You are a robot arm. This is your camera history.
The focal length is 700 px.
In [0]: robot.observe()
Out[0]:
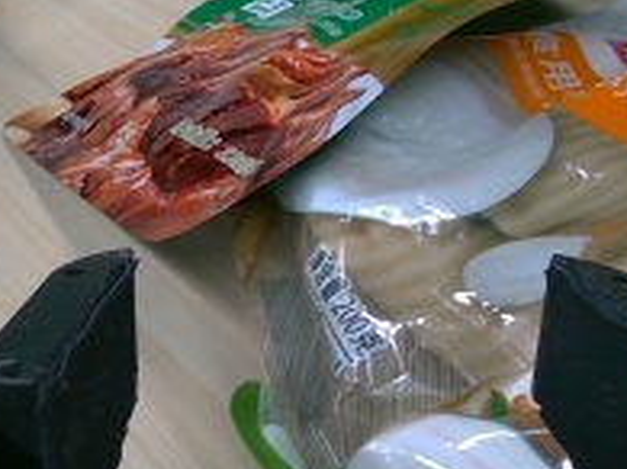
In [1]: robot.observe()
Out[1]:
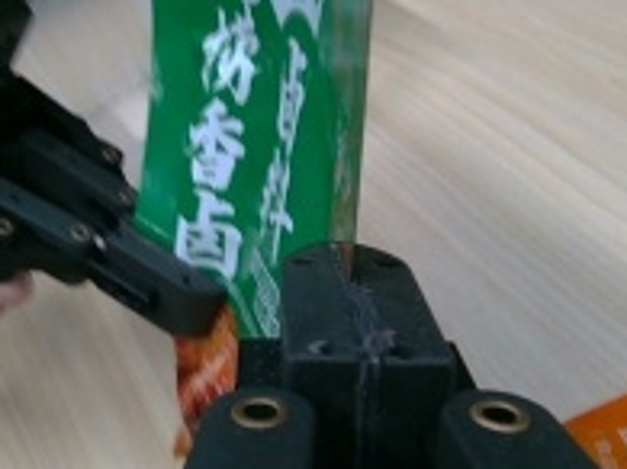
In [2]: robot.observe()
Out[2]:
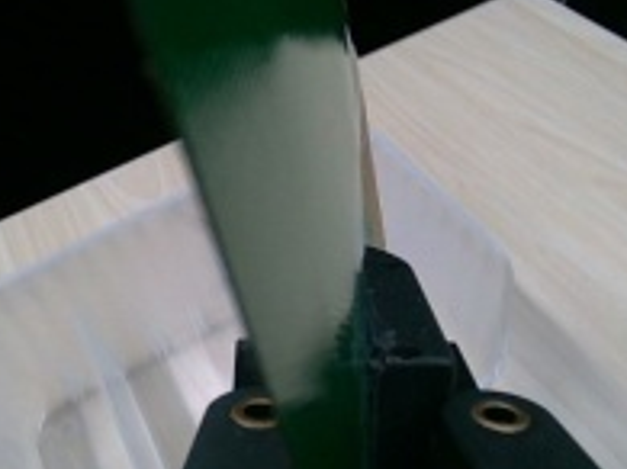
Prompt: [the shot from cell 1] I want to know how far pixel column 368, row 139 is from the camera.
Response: 38.2 cm

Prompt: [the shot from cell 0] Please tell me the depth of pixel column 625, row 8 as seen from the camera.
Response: 28.5 cm

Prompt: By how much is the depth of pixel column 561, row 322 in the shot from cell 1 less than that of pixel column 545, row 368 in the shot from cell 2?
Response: 7.2 cm

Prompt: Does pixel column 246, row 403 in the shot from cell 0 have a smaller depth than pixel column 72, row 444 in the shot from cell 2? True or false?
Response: true

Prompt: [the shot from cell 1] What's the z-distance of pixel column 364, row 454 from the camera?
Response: 7.8 cm

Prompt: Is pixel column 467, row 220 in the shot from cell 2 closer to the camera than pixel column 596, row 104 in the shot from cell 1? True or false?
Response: true

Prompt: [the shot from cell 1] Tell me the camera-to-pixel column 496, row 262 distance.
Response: 31.2 cm

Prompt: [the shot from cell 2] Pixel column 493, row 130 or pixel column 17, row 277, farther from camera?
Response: pixel column 493, row 130

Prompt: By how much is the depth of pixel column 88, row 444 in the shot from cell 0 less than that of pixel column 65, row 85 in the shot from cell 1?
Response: 36.4 cm

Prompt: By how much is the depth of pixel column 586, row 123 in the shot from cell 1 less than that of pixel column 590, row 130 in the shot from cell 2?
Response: 11.6 cm

